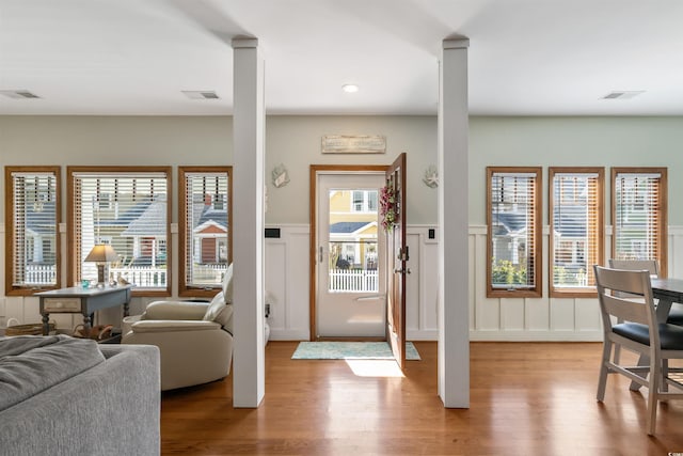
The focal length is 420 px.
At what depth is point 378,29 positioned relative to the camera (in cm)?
281

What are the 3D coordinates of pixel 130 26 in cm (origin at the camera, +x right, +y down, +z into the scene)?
(-139, -133, 275)

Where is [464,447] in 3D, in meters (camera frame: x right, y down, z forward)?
(0.70, 1.25, 2.38)

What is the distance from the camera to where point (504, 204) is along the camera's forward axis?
482 centimetres

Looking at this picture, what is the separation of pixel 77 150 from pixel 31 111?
1.95 ft

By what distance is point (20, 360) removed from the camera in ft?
4.31

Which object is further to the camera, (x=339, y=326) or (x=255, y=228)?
(x=339, y=326)

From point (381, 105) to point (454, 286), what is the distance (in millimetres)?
2334

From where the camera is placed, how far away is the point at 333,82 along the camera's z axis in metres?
3.78

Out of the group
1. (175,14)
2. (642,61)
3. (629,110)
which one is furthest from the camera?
(629,110)

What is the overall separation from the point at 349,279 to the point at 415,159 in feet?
5.18

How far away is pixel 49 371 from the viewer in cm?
130

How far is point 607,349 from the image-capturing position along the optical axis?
3.00 metres

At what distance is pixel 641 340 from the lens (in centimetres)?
265

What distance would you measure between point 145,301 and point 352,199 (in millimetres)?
2625

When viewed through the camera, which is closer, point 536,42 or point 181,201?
point 536,42

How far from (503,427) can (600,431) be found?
57 centimetres

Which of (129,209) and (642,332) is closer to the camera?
(642,332)

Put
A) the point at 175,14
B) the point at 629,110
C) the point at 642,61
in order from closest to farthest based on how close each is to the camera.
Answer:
the point at 175,14, the point at 642,61, the point at 629,110

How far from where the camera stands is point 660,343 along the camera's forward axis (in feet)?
8.38

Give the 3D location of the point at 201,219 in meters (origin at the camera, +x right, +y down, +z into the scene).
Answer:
(-1.61, -0.10, 4.81)

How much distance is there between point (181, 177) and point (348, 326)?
2557 millimetres

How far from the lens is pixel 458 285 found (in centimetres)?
290
